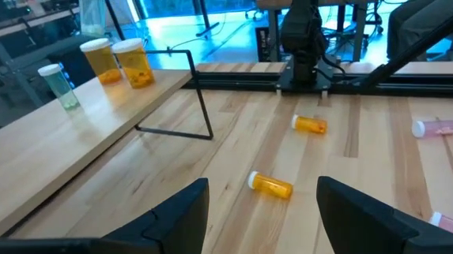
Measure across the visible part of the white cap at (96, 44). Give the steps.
Real span ≈ 4.6 cm
Opposite edges: (80, 48), (109, 41)
Apparent span = sqrt((109 - 80)^2 + (48 - 41)^2) = 30 px
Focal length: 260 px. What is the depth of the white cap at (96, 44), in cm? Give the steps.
Distance = focal length * real span / apparent span = 260 * 4.6 / 30 = 39.9 cm
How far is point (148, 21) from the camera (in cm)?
493.9
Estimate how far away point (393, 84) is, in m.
0.559
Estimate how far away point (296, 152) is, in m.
0.455
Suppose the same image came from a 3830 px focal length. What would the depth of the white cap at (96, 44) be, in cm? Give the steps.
Distance = focal length * real span / apparent span = 3830 * 4.6 / 30 = 587.3 cm
